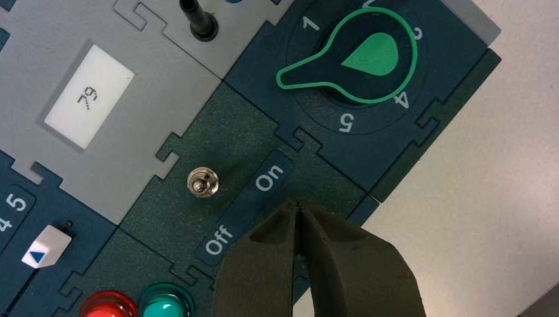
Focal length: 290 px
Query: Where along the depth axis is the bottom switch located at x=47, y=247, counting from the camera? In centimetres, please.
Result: It's 14.4 centimetres away.
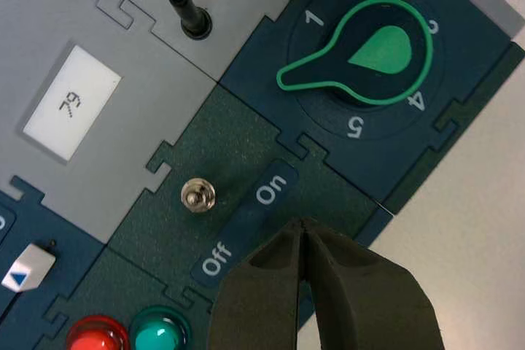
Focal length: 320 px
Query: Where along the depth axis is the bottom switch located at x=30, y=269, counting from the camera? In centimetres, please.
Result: It's 14.6 centimetres away.
